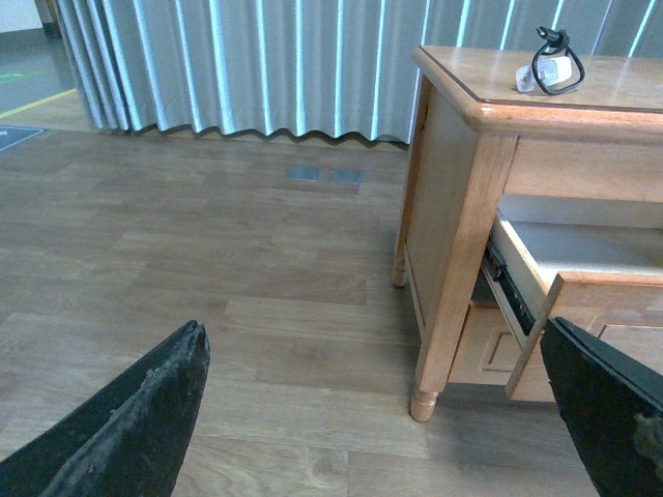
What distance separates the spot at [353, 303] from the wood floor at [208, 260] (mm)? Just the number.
399

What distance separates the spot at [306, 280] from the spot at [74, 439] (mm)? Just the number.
943

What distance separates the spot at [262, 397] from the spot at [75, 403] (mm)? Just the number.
314

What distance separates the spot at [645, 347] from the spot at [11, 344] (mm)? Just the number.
1001

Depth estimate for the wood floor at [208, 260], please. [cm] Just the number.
106.2

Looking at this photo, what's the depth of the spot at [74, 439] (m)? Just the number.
0.061

